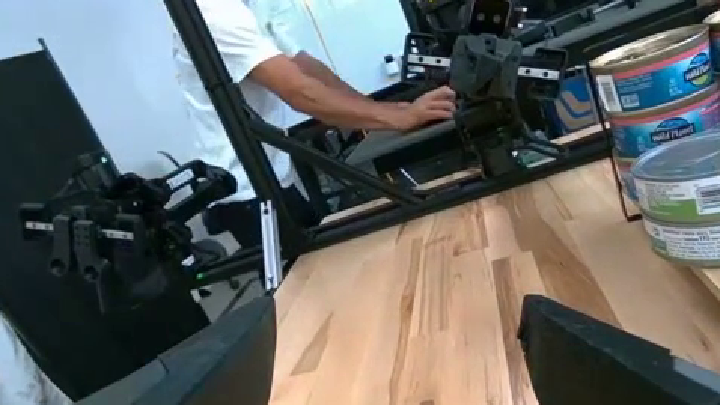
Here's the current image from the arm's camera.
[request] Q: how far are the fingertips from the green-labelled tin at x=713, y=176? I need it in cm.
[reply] The green-labelled tin at x=713, y=176 is 28.1 cm away.
